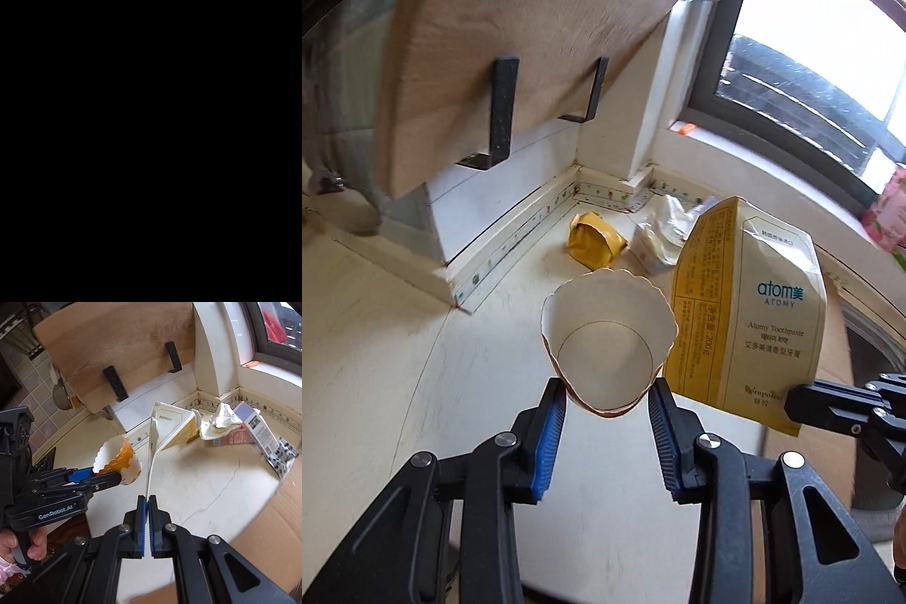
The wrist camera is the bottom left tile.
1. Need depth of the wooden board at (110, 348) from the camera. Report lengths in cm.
The wooden board at (110, 348) sits about 19.1 cm away.
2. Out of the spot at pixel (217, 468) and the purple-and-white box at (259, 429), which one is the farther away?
It would be the spot at pixel (217, 468).
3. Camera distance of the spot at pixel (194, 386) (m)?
Estimated at 0.390 m.
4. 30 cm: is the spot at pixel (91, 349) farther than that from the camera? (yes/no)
no
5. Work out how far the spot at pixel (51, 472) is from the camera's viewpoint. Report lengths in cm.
Approximately 17.3 cm.
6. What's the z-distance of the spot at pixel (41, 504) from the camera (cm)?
8.8 cm.
